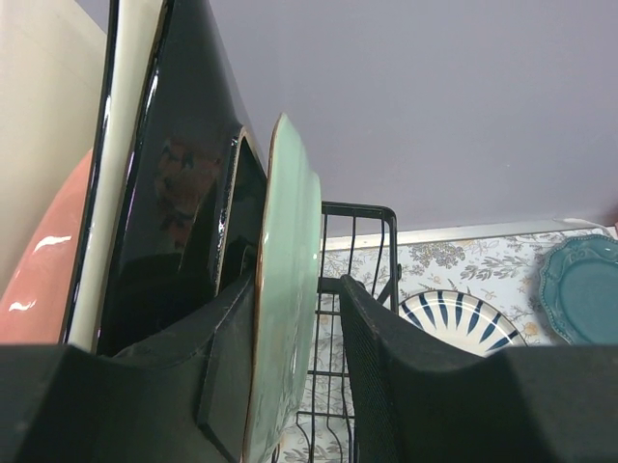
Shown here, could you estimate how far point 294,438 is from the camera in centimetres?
44.3

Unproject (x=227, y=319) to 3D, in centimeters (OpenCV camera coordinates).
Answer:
(-1.9, 2.1, 9.5)

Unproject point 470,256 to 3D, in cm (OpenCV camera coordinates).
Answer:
(24.9, 3.1, 55.5)

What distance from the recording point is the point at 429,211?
0.544 meters

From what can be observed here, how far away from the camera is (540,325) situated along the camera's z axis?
506mm

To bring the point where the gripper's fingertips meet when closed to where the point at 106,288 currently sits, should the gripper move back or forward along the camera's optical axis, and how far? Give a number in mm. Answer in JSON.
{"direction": "back", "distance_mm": 52}

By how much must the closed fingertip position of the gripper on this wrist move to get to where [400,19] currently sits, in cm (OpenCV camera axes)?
(7.9, -18.7, 14.5)

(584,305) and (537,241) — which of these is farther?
(537,241)

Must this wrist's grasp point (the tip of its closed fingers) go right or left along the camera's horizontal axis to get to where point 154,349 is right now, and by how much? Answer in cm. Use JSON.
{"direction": "left", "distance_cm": 2.8}

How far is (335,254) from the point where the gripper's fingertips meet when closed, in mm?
413

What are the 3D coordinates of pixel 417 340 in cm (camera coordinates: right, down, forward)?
(2.5, 2.3, 8.1)

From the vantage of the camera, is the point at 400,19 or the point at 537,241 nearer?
the point at 400,19

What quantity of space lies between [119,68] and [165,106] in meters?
0.017

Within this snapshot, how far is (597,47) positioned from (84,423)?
45.3 centimetres

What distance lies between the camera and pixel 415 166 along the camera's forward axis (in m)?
0.455

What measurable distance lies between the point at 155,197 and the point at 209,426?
0.071 m

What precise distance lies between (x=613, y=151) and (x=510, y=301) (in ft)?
0.745

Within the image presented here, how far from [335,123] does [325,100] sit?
32 mm

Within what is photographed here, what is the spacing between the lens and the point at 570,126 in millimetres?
422

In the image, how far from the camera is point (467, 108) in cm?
38.4

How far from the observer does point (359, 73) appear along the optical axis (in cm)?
33.6

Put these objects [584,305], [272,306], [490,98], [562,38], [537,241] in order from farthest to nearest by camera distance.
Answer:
[537,241] → [584,305] → [490,98] → [562,38] → [272,306]

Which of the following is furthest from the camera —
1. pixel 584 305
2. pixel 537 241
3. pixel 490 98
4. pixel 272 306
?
pixel 537 241

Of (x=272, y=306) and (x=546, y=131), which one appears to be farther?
(x=546, y=131)

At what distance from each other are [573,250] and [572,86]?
265 millimetres

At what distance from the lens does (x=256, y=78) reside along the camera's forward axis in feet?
1.082

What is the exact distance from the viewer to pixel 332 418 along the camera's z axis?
0.453 meters
